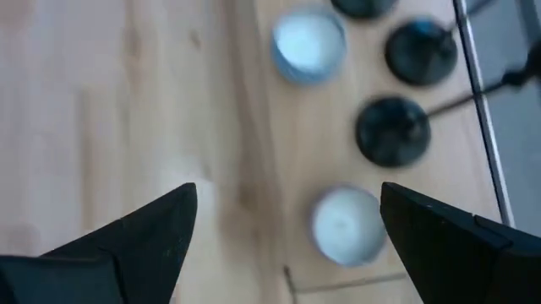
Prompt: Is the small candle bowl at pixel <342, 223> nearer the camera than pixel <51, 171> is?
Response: yes

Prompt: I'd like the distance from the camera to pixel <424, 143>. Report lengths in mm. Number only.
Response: 240

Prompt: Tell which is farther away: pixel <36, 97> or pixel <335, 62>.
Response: pixel <36, 97>

